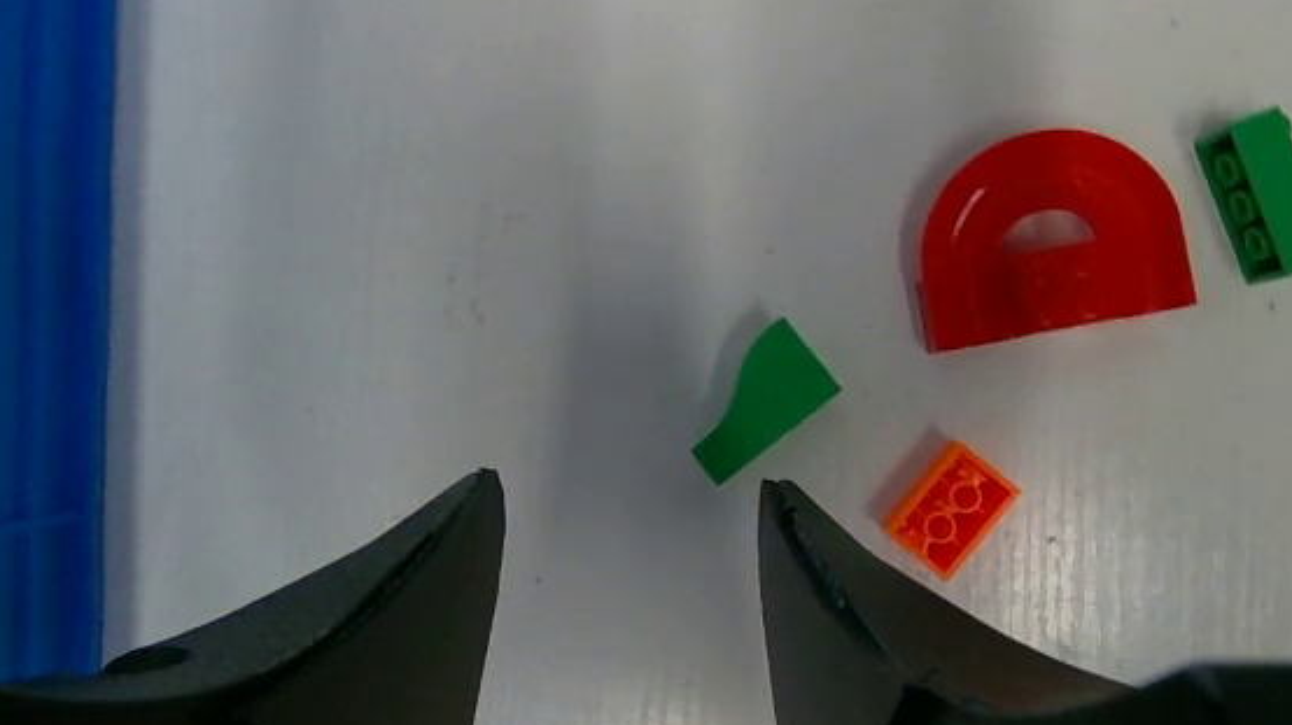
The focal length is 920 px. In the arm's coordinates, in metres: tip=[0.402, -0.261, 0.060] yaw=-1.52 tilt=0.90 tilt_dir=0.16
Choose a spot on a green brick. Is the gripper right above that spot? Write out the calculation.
Green brick: at (1267, 194)
Going straight down, the gripper lands at: (670, 474)
Error right in the picture ≈ 0.117 m
Error up in the picture ≈ 0.056 m
Picture right, in the arm's axes = (cos(yaw), sin(yaw)) = (cos(-1.52), sin(-1.52)) = (0.051, -0.999)
Picture up, in the arm's axes = (-sin(yaw), cos(yaw)) = (0.999, 0.051)
Move = error right × picture right + error up × picture up = 0.117 × (0.051, -0.999) + 0.056 × (0.999, 0.051) = (0.062, -0.114) m
Target = tip + move = (0.402, -0.261) + (0.062, -0.114) = (0.464, -0.375) m
Distance to move = √(0.062² + (-0.114)²) = 0.130 m
Lined up (within 0.02 m)? 0.130 ≥ 0.02, so no
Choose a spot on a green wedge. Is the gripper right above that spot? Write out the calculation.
Green wedge: at (766, 399)
Going straight down, the gripper lands at: (670, 474)
Error right in the picture ≈ 0.021 m
Error up in the picture ≈ 0.016 m
Picture right, in the arm's axes = (cos(yaw), sin(yaw)) = (cos(-1.52), sin(-1.52)) = (0.051, -0.999)
Picture up, in the arm's axes = (-sin(yaw), cos(yaw)) = (0.999, 0.051)
Move = error right × picture right + error up × picture up = 0.021 × (0.051, -0.999) + 0.016 × (0.999, 0.051) = (0.017, -0.020) m
Target = tip + move = (0.402, -0.261) + (0.017, -0.020) = (0.419, -0.281) m
Distance to move = √(0.017² + (-0.020)²) = 0.026 m
Lined up (within 0.02 m)? 0.026 ≥ 0.02, so no
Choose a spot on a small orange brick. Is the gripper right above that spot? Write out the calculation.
Small orange brick: at (950, 507)
Going straight down, the gripper lands at: (670, 474)
Error right in the picture ≈ 0.059 m
Error up in the picture ≈ -0.005 m
Picture right, in the arm's axes = (cos(yaw), sin(yaw)) = (cos(-1.52), sin(-1.52)) = (0.051, -0.999)
Picture up, in the arm's axes = (-sin(yaw), cos(yaw)) = (0.999, 0.051)
Move = error right × picture right + error up × picture up = 0.059 × (0.051, -0.999) + (-0.005) × (0.999, 0.051) = (-0.002, -0.059) m
Target = tip + move = (0.402, -0.261) + (-0.002, -0.059) = (0.400, -0.320) m
Distance to move = √((-0.002)² + (-0.059)²) = 0.059 m
Lined up (within 0.02 m)? 0.059 ≥ 0.02, so no
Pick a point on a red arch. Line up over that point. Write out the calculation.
Red arch: at (1057, 245)
Going straight down, the gripper lands at: (670, 474)
Error right in the picture ≈ 0.079 m
Error up in the picture ≈ 0.047 m
Picture right, in the arm's axes = (cos(yaw), sin(yaw)) = (cos(-1.52), sin(-1.52)) = (0.051, -0.999)
Picture up, in the arm's axes = (-sin(yaw), cos(yaw)) = (0.999, 0.051)
Move = error right × picture right + error up × picture up = 0.079 × (0.051, -0.999) + 0.047 × (0.999, 0.051) = (0.051, -0.077) m
Target = tip + move = (0.402, -0.261) + (0.051, -0.077) = (0.453, -0.338) m
Distance to move = √(0.051² + (-0.077)²) = 0.092 m
Already lined up (within 0.02 m)? 0.092 ≥ 0.02, so no
